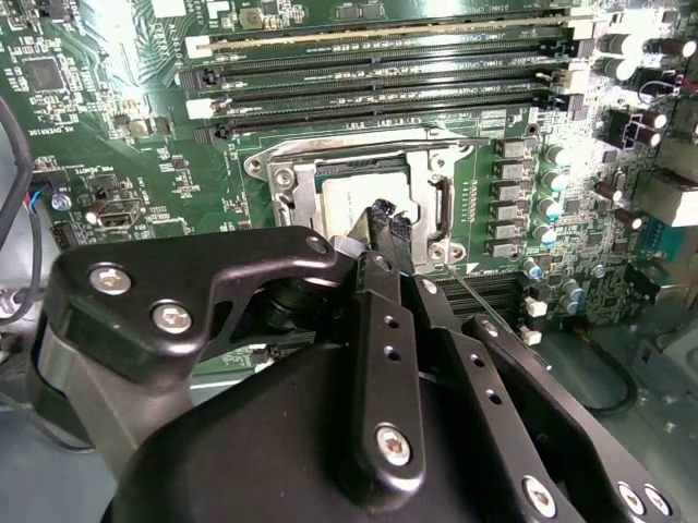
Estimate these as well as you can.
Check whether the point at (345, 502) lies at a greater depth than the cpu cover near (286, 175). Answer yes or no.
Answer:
No.
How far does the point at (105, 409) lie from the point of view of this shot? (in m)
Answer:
Maybe 0.065 metres.
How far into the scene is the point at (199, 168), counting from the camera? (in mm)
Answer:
Roughly 189 millimetres from the viewpoint.
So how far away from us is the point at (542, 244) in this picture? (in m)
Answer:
The camera is 0.226 metres from the point at (542, 244).
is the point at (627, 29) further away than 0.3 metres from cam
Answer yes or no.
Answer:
No.
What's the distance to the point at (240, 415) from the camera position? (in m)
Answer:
The point at (240, 415) sits about 0.065 metres away.
